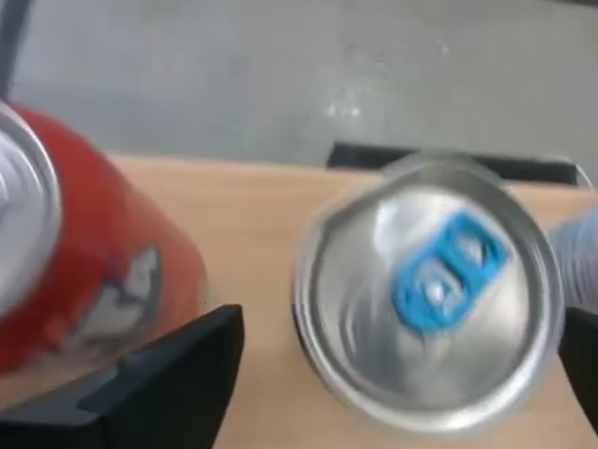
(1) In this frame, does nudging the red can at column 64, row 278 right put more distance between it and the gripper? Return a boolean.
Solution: false
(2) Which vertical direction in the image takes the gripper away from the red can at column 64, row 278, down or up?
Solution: down
